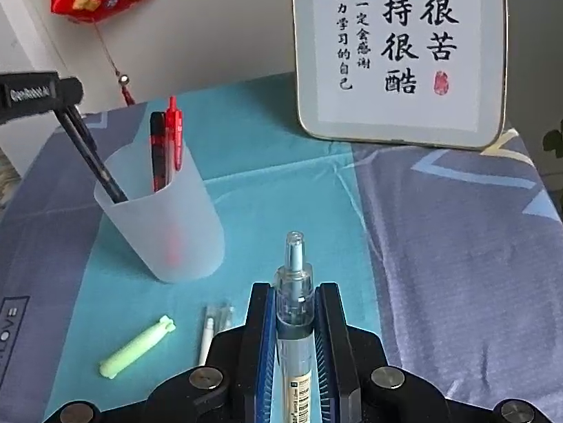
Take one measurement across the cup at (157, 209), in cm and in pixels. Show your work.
Actual size ~ 11.2 cm
Edges: (130, 144), (188, 280)
Apparent size = sqrt((188 - 130)**2 + (280 - 144)**2) = 148 px
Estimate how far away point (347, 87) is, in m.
0.376
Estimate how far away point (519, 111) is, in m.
0.761
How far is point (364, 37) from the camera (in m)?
0.354
